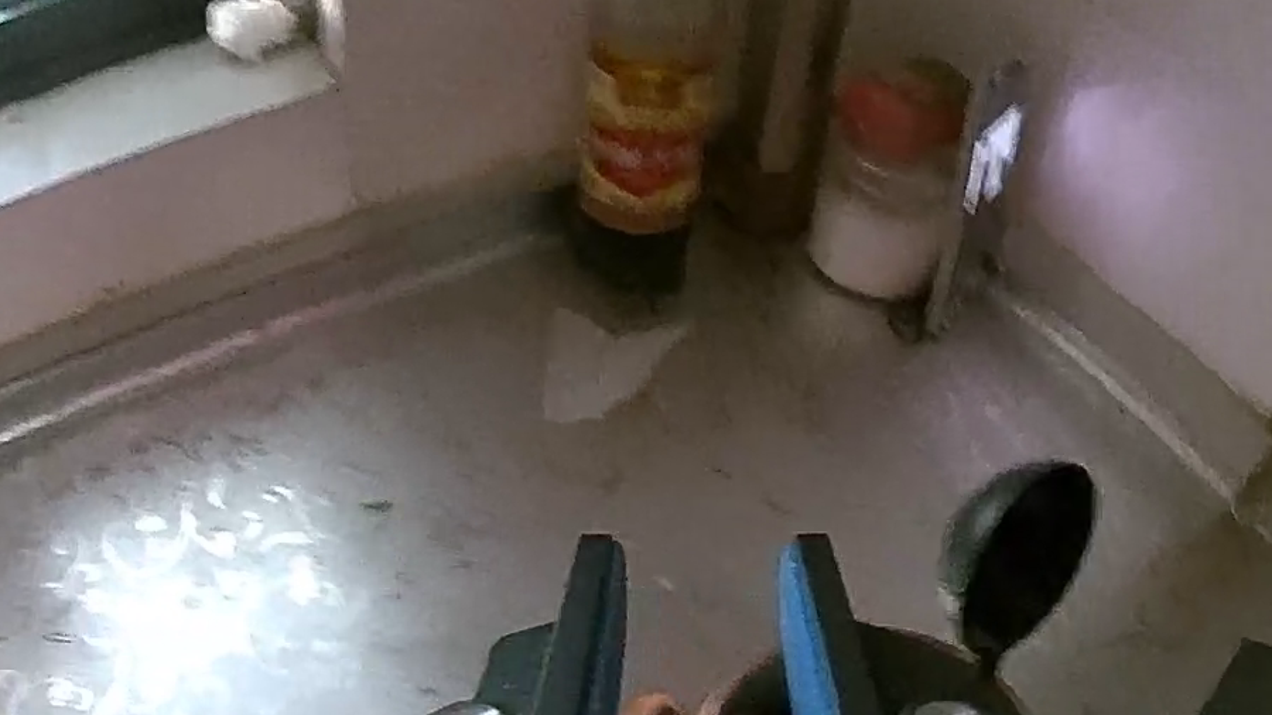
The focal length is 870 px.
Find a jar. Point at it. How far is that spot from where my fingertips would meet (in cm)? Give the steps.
Where the fingertips would meet: pixel (691, 562), depth ≈ 13.1 cm
Jar: pixel (891, 180), depth ≈ 44.8 cm
Forward = object depth − fingertip depth = 44.8 − 13.1 = 31.7 cm
Right of the fingertips ≈ 10.5 cm
Down from the fingertips ≈ -11.7 cm
Total distance = √(forward² + right² + down²) = √(31.7² + 10.5² + (-11.7)²) = 35.4 cm
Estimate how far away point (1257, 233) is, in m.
0.379
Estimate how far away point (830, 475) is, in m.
0.407
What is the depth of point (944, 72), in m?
0.452
